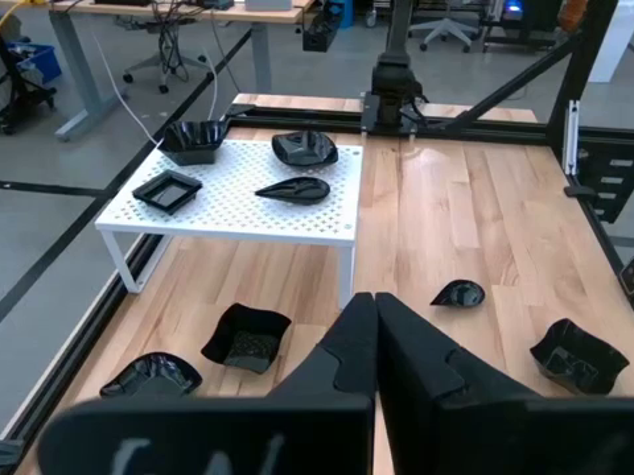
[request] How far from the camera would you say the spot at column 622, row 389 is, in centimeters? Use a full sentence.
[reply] Looking through the camera, the spot at column 622, row 389 is about 48.7 centimeters away.
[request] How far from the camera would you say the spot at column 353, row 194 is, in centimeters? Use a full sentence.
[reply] Looking through the camera, the spot at column 353, row 194 is about 55.9 centimeters away.
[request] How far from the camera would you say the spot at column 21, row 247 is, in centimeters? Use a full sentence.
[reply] Looking through the camera, the spot at column 21, row 247 is about 192.7 centimeters away.
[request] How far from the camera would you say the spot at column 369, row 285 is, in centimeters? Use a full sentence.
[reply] Looking through the camera, the spot at column 369, row 285 is about 62.2 centimeters away.
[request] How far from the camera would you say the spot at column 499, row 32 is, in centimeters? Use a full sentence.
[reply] Looking through the camera, the spot at column 499, row 32 is about 369.2 centimeters away.
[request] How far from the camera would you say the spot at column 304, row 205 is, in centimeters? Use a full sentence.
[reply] Looking through the camera, the spot at column 304, row 205 is about 54.4 centimeters away.
